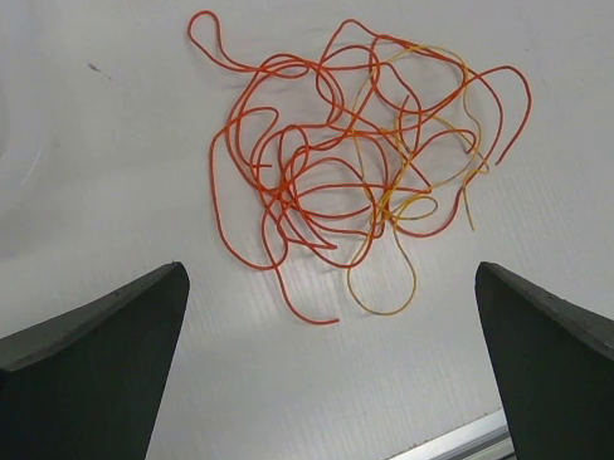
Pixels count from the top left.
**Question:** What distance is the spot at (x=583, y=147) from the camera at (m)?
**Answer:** 0.347

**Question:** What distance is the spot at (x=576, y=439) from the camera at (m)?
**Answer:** 0.086

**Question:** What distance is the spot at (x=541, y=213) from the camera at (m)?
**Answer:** 0.333

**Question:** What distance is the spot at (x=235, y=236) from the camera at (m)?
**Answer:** 0.293

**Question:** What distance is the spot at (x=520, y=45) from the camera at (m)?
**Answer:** 0.350

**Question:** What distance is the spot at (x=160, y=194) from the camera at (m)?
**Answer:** 0.289

